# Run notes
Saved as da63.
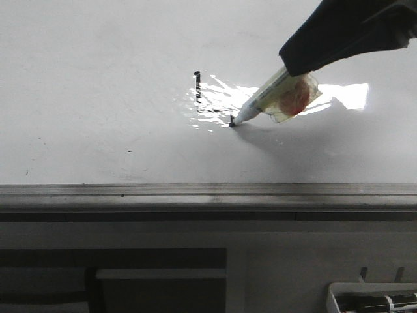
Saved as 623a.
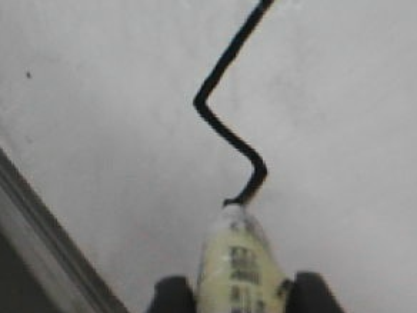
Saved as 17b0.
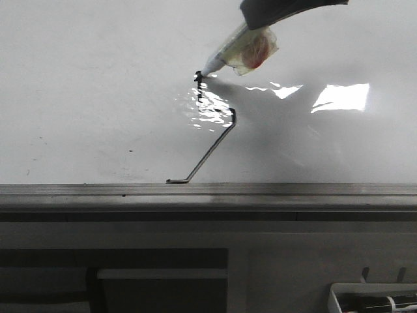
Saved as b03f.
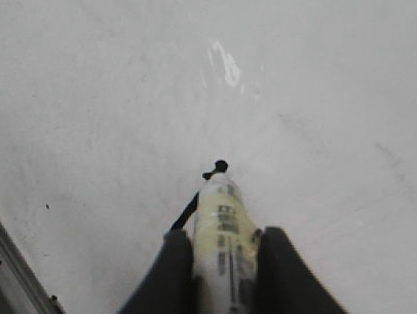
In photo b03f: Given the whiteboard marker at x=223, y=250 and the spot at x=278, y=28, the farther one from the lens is the spot at x=278, y=28.
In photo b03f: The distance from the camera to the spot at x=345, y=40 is 18.0 cm.
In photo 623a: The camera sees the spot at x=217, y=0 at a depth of 20.3 cm.
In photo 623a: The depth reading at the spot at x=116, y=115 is 22.5 cm.
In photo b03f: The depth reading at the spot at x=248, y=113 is 19.9 cm.
